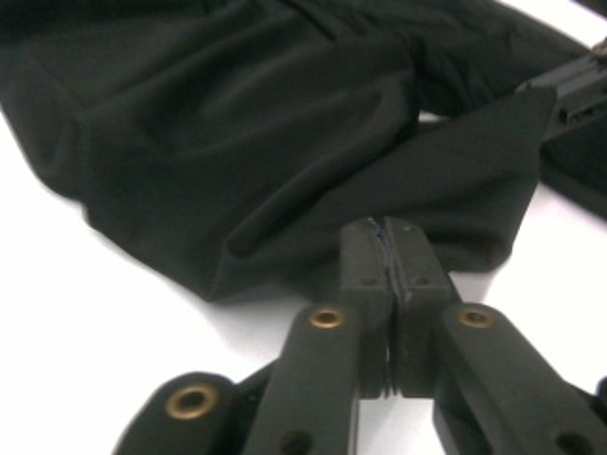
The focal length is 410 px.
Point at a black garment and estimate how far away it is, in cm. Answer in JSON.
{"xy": [213, 116], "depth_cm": 19.3}
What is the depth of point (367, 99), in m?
0.196
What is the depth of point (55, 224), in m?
0.154
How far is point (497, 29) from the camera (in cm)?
33.8
